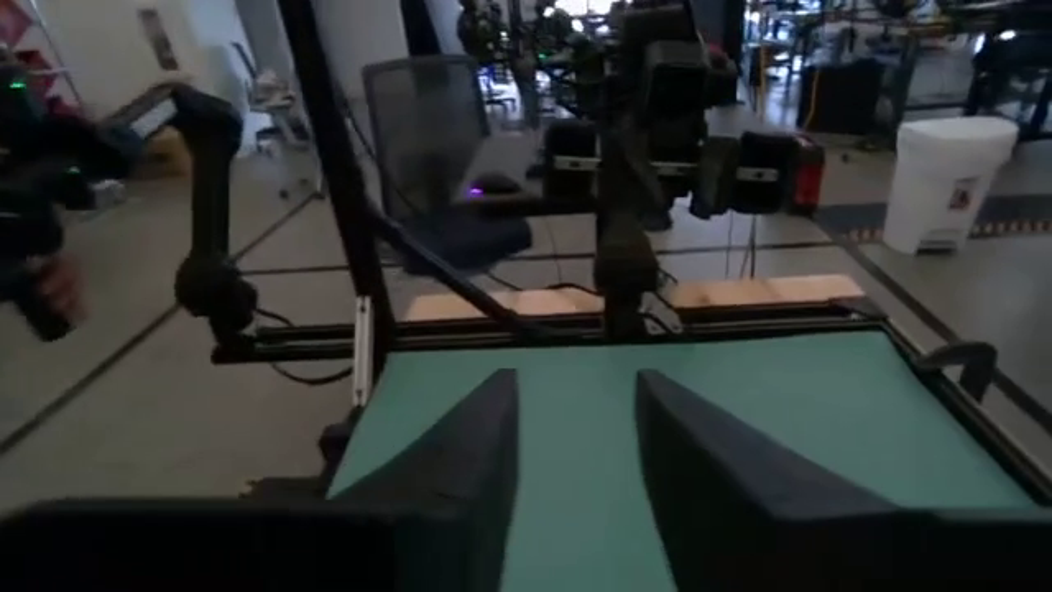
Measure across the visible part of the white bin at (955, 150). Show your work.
Real span ≈ 63.8 cm
Opposite edges: (940, 248), (960, 116)
Span in pixels = √((960 − 940)² + (248 − 116)²) = 134 px
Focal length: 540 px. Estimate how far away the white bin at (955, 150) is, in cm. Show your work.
Distance from the camera = focal length × real span ÷ span in pixels = 540 × 63.8 ÷ 134 = 257.1 cm
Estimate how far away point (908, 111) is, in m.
4.291
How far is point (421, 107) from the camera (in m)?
2.043
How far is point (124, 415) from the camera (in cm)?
211.6
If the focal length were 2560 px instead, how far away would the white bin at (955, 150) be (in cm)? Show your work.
Distance from the camera = focal length × real span ÷ span in pixels = 2560 × 63.8 ÷ 134 = 1218.9 cm
